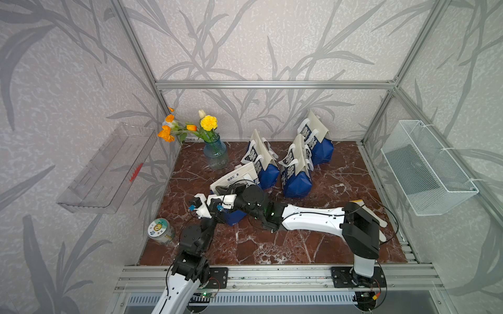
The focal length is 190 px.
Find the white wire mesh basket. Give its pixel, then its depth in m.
(413, 171), 1.071 m
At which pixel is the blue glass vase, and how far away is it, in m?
(216, 155), 1.010 m
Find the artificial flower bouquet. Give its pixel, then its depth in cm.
(170, 127), 92.3 cm
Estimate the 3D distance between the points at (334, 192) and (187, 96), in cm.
92.9
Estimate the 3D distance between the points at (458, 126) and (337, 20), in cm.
59.7
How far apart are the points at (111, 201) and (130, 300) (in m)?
0.43
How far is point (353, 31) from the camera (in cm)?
80.8
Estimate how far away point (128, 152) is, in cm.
75.0
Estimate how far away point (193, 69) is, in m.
0.92
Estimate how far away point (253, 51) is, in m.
0.86
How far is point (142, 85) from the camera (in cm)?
89.6
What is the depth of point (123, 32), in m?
0.77
